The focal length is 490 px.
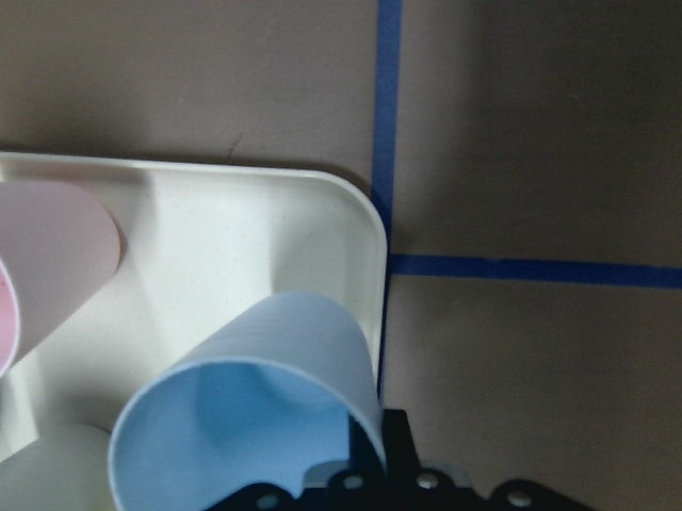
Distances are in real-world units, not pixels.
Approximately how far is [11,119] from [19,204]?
0.080 meters

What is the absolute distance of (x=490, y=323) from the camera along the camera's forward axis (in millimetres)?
238

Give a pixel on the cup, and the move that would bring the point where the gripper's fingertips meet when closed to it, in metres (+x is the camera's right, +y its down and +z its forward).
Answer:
(256, 410), offset (-0.048, 0.004, 0.037)

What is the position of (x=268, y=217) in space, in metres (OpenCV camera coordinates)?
(-0.037, -0.018, 0.233)

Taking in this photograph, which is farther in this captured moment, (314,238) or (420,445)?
(420,445)

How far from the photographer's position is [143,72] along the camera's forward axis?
8.79 inches

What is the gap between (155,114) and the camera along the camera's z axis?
8.97 inches

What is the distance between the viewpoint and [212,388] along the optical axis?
18.3 cm

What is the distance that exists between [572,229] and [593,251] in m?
0.014

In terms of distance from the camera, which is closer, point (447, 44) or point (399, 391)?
point (447, 44)

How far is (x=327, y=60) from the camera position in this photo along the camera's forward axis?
213mm

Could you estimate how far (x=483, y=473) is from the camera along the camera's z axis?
261mm

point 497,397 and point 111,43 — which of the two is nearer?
point 111,43

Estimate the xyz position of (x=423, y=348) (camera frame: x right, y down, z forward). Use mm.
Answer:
(39, 47, 245)

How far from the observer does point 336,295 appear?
240 mm

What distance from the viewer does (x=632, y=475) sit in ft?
0.825

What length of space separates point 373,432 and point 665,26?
19.5 centimetres

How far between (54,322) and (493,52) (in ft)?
0.678
